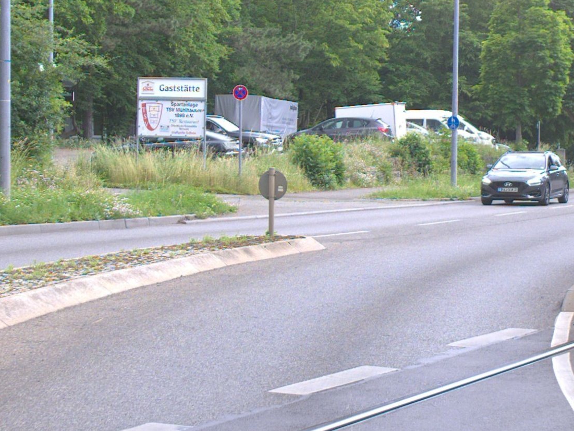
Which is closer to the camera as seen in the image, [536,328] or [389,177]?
[536,328]

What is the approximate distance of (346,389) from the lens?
1106cm

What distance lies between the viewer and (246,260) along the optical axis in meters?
21.1

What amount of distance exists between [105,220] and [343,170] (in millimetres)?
26176

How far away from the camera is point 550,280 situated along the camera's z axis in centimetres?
2118

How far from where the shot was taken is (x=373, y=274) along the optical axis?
20.7 meters

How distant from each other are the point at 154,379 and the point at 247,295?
6.23 metres

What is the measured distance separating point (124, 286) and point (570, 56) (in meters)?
46.6

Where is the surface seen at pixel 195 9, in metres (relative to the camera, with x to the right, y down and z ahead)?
(-3.92, -8.76, 76.44)

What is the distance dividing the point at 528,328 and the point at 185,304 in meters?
3.12

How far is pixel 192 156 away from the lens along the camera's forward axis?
5099cm

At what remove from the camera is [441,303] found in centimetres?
1760

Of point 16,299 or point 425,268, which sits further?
point 425,268

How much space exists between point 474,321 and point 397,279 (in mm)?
4315

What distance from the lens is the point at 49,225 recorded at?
26733mm

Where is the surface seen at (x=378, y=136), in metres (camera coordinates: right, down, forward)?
(3.54, -3.04, 69.15)

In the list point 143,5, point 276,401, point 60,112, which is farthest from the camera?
point 143,5

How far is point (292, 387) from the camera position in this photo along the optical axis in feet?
36.4

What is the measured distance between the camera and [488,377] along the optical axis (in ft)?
39.4

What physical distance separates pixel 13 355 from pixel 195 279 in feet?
21.8

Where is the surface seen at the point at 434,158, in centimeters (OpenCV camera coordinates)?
(539, -206, 6554)

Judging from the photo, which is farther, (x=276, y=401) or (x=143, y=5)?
(x=143, y=5)

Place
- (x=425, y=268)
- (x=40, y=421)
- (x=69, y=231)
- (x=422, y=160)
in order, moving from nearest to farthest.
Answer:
(x=40, y=421)
(x=425, y=268)
(x=69, y=231)
(x=422, y=160)
